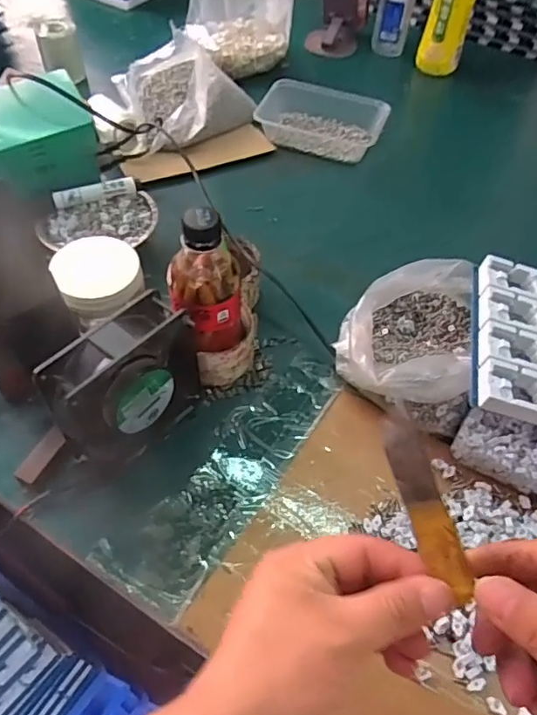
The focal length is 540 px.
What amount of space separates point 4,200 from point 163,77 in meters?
0.303

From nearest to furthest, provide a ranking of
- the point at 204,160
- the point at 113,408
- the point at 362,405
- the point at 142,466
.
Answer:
the point at 113,408 → the point at 142,466 → the point at 362,405 → the point at 204,160

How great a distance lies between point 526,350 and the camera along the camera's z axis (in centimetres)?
45.4

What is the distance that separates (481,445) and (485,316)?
109mm

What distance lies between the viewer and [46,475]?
45.0 centimetres

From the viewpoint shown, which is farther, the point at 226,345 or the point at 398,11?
the point at 398,11

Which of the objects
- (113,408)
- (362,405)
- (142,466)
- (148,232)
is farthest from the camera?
(148,232)

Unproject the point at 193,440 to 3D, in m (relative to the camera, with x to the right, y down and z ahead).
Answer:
(-0.067, 0.077, 0.481)

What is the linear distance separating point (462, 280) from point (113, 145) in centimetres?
43.4

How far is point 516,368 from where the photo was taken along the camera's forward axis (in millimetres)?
421

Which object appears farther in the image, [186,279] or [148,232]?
[148,232]

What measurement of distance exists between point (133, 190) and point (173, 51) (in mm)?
172

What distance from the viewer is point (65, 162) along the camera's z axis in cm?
59.3

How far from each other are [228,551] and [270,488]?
0.064 m

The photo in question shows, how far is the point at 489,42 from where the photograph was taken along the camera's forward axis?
0.934 m

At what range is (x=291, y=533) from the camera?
0.428 meters

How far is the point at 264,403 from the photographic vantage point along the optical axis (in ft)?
1.668

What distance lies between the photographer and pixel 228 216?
0.679 meters

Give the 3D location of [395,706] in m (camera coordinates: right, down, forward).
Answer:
(0.090, 0.248, 0.362)

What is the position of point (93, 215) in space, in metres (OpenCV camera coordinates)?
(-0.186, -0.148, 0.590)

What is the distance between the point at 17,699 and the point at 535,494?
1.732 ft

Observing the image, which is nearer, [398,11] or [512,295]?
[512,295]

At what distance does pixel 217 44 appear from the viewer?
0.826m
